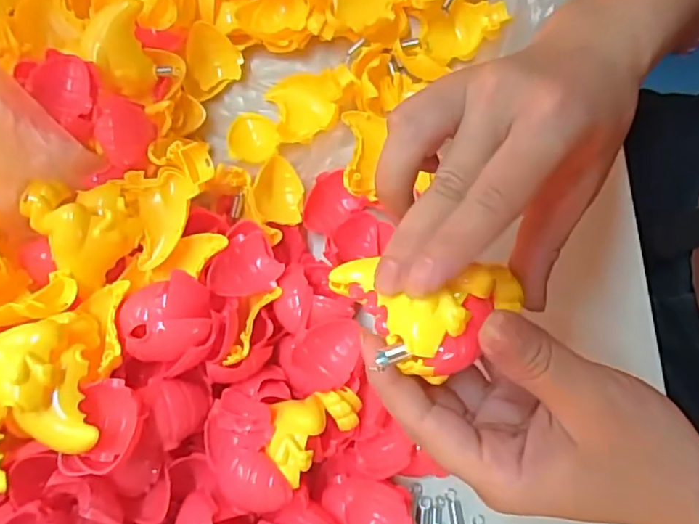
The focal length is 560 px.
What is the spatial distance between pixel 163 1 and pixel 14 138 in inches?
5.28

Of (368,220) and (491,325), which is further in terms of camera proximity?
(368,220)

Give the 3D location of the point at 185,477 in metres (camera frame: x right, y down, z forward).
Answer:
(-0.100, 0.131, 0.343)

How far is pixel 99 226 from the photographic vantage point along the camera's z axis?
0.319 meters

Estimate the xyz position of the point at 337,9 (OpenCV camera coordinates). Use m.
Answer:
(-0.009, -0.176, 0.387)

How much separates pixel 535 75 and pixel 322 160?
0.674 feet

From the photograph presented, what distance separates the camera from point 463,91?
0.722 ft

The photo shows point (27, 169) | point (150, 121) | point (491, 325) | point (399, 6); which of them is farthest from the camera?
point (399, 6)

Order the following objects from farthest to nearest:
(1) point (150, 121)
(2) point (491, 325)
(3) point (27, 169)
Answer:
(1) point (150, 121), (3) point (27, 169), (2) point (491, 325)

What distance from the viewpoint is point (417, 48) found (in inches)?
15.34

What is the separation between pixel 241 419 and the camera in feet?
1.075

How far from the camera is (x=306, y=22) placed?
0.393 meters

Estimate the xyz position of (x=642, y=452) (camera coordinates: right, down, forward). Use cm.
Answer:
(10.4, 6.7, 20.0)

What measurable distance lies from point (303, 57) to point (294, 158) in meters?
0.086

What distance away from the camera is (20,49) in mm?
361

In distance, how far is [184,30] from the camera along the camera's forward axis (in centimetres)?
38.6

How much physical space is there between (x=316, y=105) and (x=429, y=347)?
0.246 metres

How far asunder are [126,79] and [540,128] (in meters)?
0.289

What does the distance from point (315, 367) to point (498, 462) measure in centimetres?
15.6

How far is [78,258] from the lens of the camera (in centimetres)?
32.7

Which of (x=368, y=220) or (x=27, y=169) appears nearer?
(x=27, y=169)

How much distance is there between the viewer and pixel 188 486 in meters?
0.341
